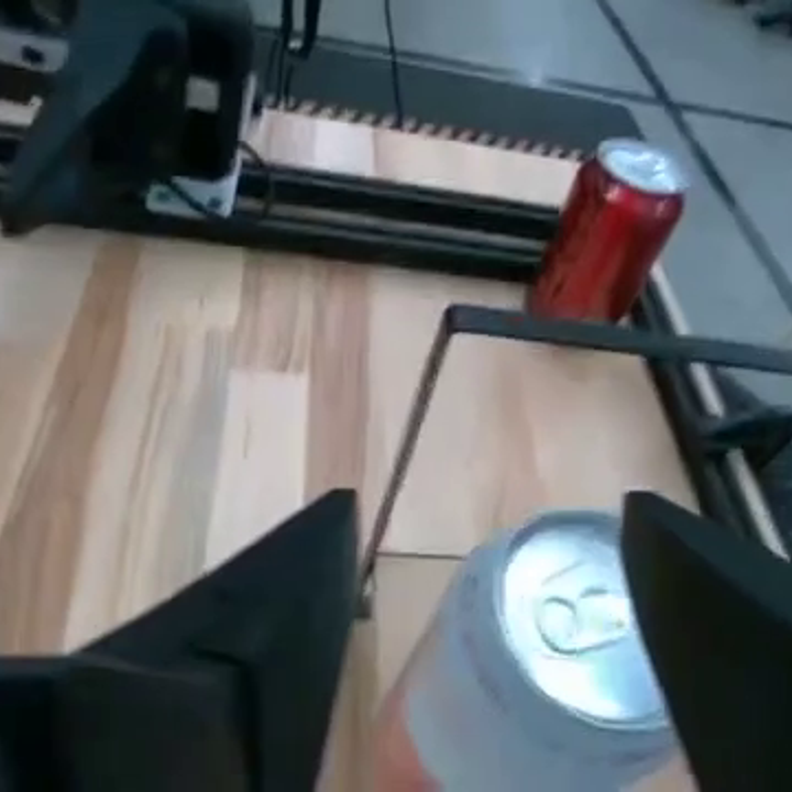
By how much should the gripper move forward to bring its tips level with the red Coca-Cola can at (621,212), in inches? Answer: 13 inches
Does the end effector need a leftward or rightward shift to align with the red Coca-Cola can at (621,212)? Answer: Right
